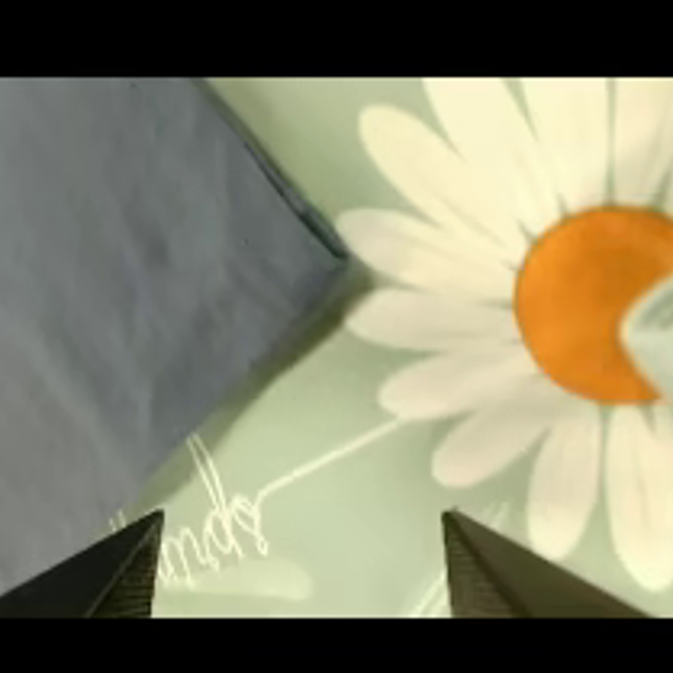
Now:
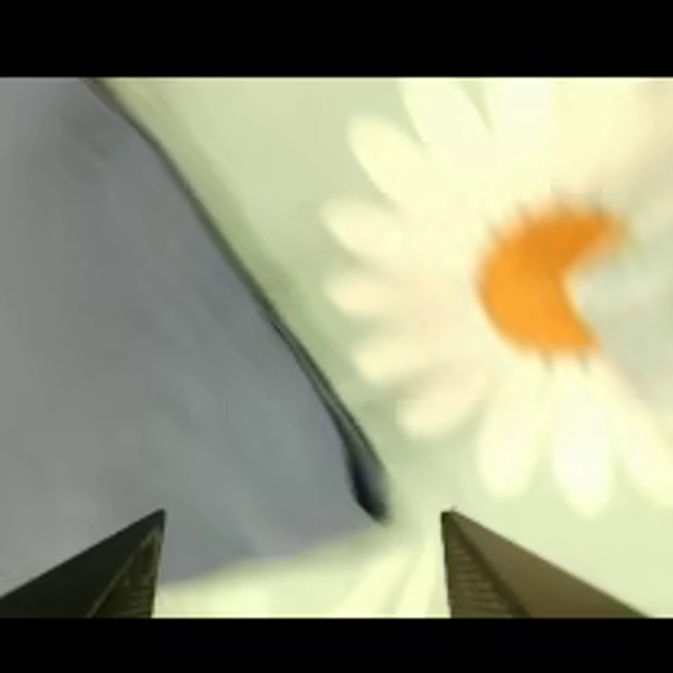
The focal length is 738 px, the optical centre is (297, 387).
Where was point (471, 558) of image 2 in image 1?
on the gripper
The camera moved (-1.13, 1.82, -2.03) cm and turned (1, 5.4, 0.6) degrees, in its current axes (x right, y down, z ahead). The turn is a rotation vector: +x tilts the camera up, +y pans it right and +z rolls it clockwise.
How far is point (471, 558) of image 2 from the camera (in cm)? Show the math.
Match in image 1: it moves with the camera, so can't triangulate
Depth ≈ 17.2 cm
